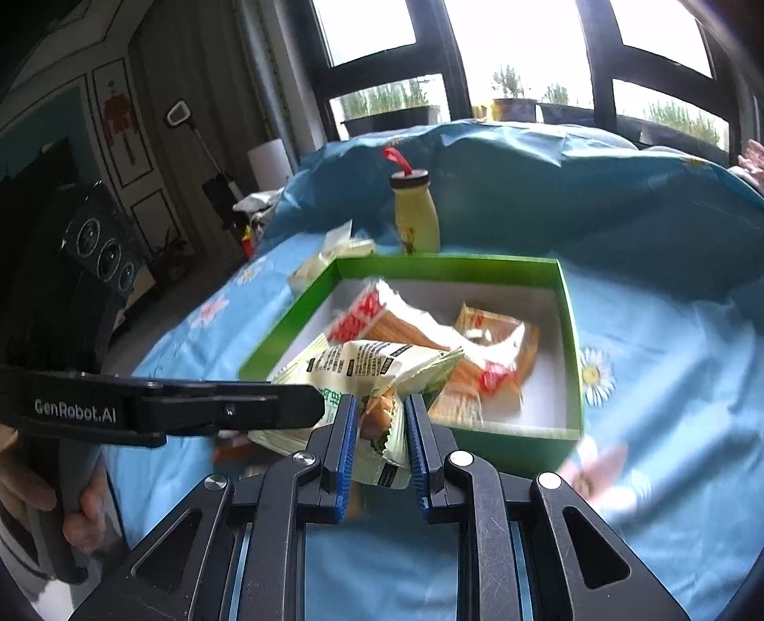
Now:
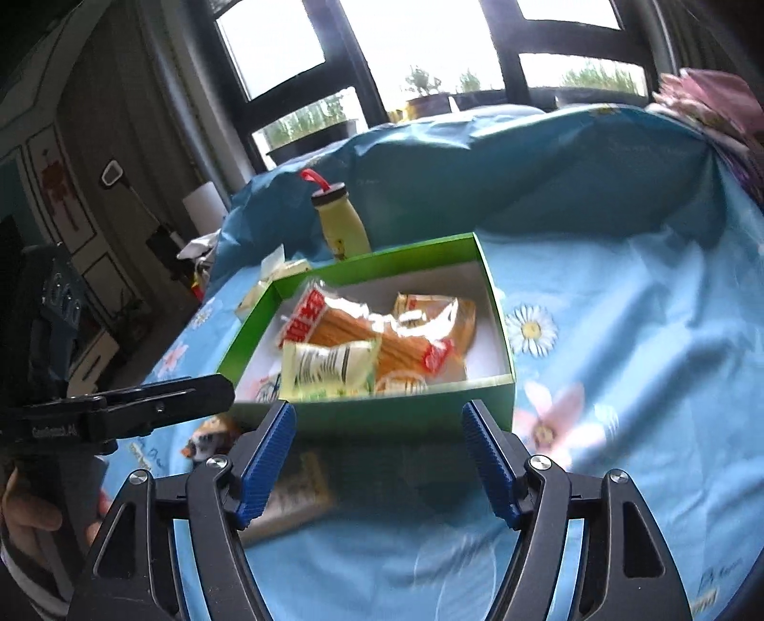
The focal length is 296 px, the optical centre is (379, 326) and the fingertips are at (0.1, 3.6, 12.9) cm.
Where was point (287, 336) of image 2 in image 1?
[340, 330]
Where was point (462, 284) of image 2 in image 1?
[532, 309]
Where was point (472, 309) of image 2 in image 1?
[536, 337]
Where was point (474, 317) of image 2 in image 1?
[536, 345]
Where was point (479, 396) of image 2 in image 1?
[543, 443]
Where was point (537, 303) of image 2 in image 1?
[601, 347]
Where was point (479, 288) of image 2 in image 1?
[549, 317]
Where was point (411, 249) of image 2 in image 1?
[487, 260]
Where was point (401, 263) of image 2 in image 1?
[473, 272]
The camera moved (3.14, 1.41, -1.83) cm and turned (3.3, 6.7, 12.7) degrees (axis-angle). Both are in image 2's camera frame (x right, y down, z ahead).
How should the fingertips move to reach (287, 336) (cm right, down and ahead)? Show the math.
Same point in image 1: (340, 330)
Lens distortion: too large to triangulate
Depth by eye ≈ 27.0 cm
Right of the camera ≈ -8.7 cm
Down from the camera ≈ 0.9 cm
Offset = (right, down, depth) - fingertips = (-8.7, 0.9, 27.0) - (0.1, 3.6, 12.9) = (-8.8, -2.7, 14.1) cm
Between the fingers? no
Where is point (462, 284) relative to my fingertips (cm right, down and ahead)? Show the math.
Same point in image 1: (532, 309)
Lens distortion: too large to triangulate
Depth by eye ≈ 33.7 cm
Right of the camera ≈ 9.9 cm
Down from the camera ≈ -5.0 cm
Offset = (right, down, depth) - fingertips = (9.9, -5.0, 33.7) - (0.1, 3.6, 12.9) = (9.8, -8.6, 20.8) cm
Between the fingers? no
